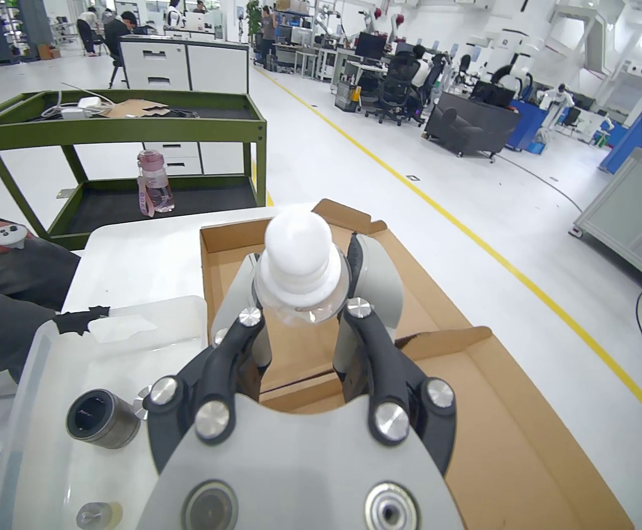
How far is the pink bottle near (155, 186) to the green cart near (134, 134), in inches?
11.7 in

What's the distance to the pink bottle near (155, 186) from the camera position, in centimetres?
82.4 cm

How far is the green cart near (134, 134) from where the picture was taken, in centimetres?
55.7 cm

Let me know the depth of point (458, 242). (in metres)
1.665 m

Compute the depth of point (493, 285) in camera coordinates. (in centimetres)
139.5 cm

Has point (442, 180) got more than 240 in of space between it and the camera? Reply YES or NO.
NO

